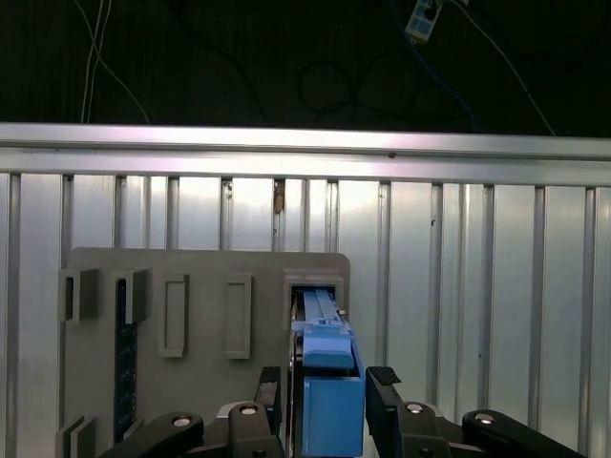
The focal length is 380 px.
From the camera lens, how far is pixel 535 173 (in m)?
0.288

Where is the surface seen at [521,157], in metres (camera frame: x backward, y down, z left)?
(-0.288, -0.058, -0.167)

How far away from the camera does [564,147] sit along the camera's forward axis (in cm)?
28.6

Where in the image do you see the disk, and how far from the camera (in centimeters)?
[331, 415], 12.5 centimeters

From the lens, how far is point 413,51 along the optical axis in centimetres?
112.5

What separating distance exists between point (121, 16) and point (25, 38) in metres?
0.295

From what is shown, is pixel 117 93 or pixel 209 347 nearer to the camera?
pixel 209 347

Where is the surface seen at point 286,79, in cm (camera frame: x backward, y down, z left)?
(-112.6, -45.8, 4.9)

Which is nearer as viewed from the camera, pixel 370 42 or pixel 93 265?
pixel 93 265

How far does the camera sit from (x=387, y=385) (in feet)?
0.455

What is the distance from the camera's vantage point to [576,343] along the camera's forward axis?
29.1cm

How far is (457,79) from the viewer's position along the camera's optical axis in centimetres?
113.0

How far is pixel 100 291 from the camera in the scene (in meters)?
0.274

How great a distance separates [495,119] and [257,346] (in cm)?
114.1

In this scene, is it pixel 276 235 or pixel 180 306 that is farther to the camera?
pixel 276 235

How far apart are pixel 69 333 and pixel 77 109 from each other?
1.082 m

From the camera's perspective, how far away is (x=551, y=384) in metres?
0.291

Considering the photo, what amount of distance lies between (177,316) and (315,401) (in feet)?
0.562
